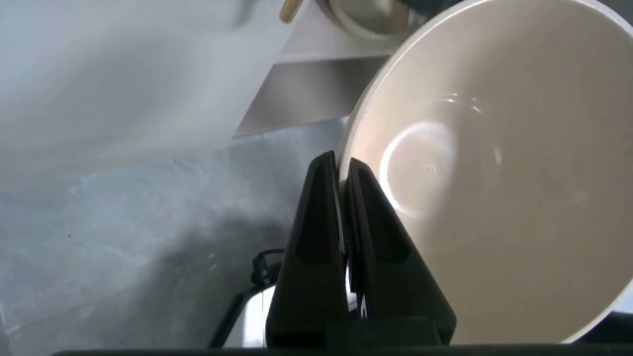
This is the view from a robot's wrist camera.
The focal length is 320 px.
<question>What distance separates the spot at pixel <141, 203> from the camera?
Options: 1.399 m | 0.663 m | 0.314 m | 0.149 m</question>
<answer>0.663 m</answer>
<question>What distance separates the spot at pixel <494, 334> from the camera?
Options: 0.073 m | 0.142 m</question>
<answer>0.142 m</answer>
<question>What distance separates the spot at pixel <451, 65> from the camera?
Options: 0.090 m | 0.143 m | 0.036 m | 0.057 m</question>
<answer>0.143 m</answer>
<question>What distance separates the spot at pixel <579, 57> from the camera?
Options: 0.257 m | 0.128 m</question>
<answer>0.128 m</answer>
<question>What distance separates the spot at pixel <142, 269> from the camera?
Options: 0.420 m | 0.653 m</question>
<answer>0.653 m</answer>
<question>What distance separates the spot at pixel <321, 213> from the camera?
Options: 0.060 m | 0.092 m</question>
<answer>0.092 m</answer>
